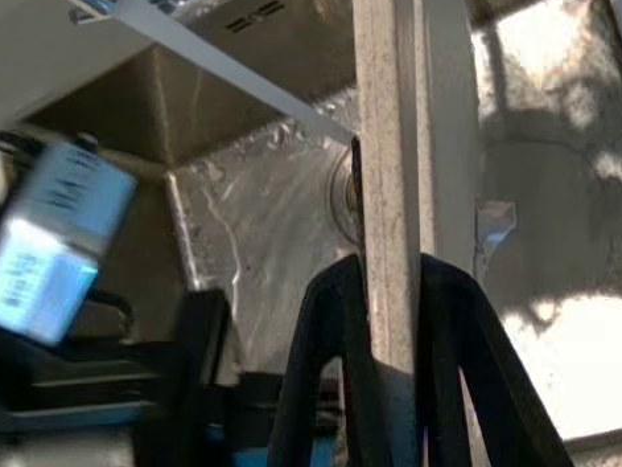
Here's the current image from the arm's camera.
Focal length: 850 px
Between the point at (x=287, y=261) and the point at (x=66, y=97), the one lying at greater depth is the point at (x=287, y=261).
The point at (x=184, y=172) and the point at (x=49, y=115) differ in depth, and the closer of them is the point at (x=49, y=115).
The point at (x=275, y=241) appears at a camera distance of 924 mm.
The distance of the point at (x=49, y=115) from the point at (x=66, y=97) is about 37 mm.
Seen from the camera, the point at (x=337, y=36) lies at a depth of 756 mm.
From where the picture was taken, the point at (x=293, y=168) is about 928 mm away.
A string stretched from the point at (x=275, y=241) to the point at (x=337, y=36) would measure 253 mm.
